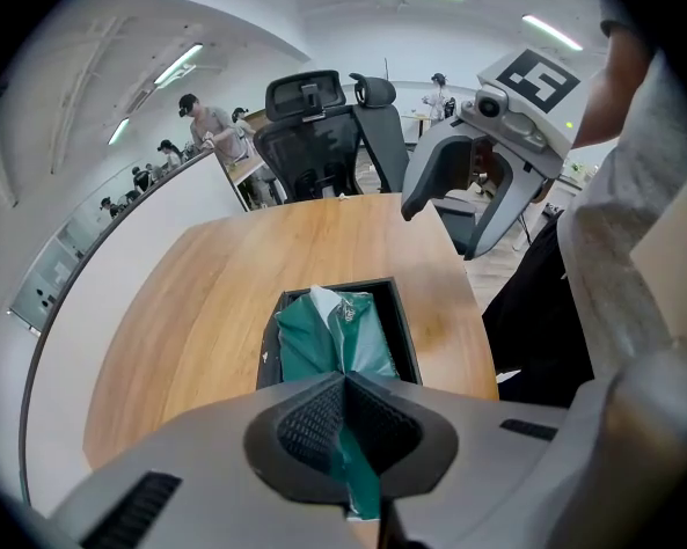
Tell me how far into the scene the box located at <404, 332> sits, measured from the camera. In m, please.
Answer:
0.150m
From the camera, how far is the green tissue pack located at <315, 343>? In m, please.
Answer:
0.122m
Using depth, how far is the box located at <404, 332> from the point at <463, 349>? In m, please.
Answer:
0.138m
